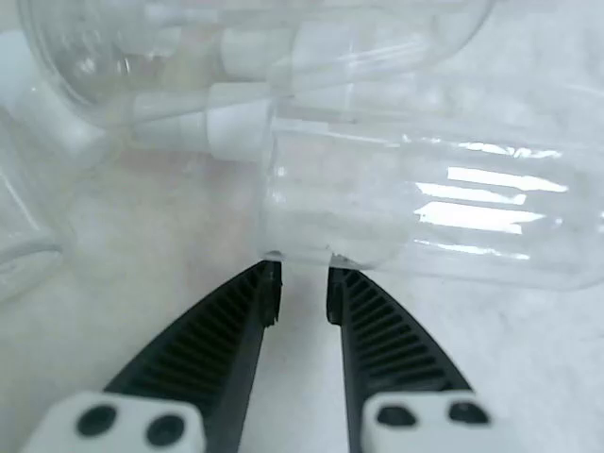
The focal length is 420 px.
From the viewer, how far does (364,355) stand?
0.097 meters

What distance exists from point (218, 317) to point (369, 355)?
4.0 centimetres

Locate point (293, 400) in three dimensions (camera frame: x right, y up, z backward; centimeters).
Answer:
(-0.6, -6.4, -15.7)

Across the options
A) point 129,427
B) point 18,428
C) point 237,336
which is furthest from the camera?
point 18,428

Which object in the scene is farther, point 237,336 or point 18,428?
point 18,428

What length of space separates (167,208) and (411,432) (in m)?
0.121

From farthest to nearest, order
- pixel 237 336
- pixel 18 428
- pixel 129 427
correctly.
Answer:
pixel 18 428 → pixel 237 336 → pixel 129 427

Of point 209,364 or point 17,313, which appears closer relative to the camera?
point 209,364

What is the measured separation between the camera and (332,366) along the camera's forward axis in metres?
0.159

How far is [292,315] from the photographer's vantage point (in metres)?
0.160

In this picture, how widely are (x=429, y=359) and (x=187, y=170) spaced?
11.3 cm

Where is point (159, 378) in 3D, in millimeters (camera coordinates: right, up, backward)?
(-30, -31, -87)

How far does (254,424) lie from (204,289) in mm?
52

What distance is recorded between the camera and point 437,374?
0.089 m

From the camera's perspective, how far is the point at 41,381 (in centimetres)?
15.2

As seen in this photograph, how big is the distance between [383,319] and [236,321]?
0.124 feet

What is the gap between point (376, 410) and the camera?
0.076m

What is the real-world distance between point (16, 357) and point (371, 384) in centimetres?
13.5

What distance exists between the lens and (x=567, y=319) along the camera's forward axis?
170 mm

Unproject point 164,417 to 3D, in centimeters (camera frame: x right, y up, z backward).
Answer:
(-2.5, -3.3, -7.4)

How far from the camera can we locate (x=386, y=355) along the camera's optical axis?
0.096m

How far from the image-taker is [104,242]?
0.522ft
